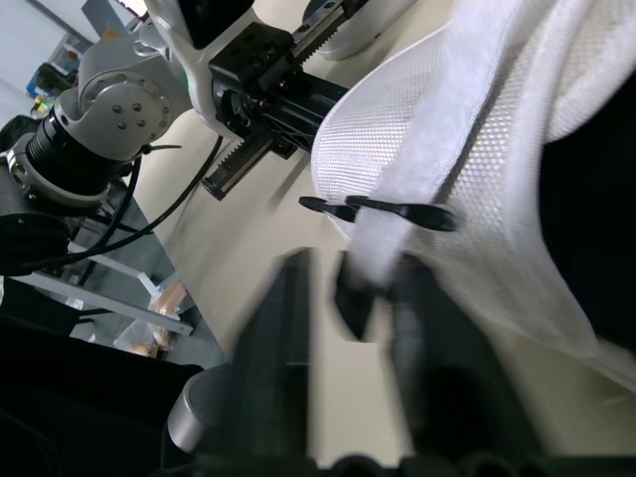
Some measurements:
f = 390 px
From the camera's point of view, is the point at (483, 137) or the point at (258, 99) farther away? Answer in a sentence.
For the point at (258, 99) versus the point at (483, 137), the deeper object is the point at (258, 99).
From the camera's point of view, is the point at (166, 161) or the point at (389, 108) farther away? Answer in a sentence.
For the point at (389, 108) versus the point at (166, 161), the deeper object is the point at (166, 161).
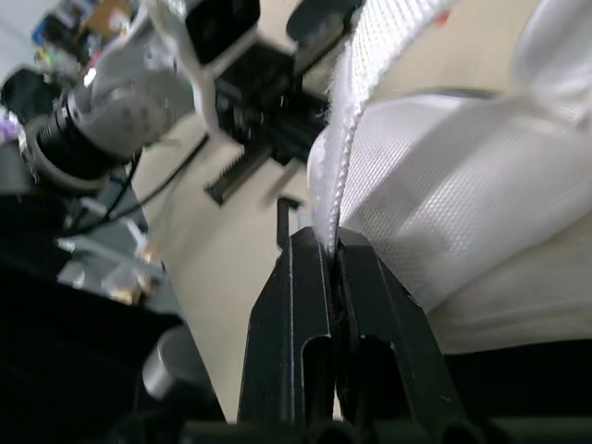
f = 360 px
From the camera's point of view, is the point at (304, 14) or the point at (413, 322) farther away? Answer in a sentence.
For the point at (413, 322) versus the point at (304, 14), the deeper object is the point at (304, 14).
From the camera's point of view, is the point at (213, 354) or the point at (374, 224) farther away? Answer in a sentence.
For the point at (374, 224) versus the point at (213, 354), the deeper object is the point at (213, 354).
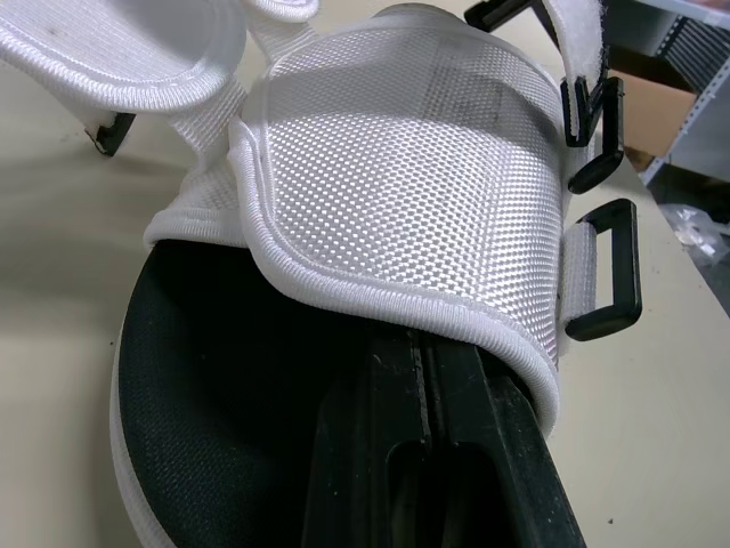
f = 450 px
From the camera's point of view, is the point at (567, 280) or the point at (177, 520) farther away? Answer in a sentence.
For the point at (177, 520) versus the point at (567, 280), the deeper object is the point at (567, 280).
